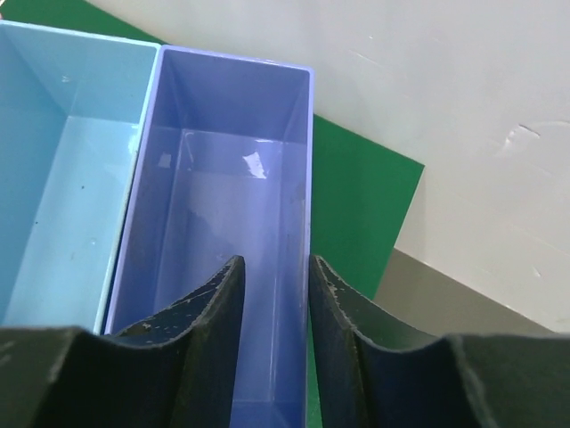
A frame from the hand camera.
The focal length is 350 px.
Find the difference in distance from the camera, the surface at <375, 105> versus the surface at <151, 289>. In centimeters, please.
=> 4.4
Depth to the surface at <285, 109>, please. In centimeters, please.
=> 19.0
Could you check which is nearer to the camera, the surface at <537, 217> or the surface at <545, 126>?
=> surface at <545, 126>
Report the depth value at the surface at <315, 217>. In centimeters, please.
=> 21.1
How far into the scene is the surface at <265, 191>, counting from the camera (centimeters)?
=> 20.4
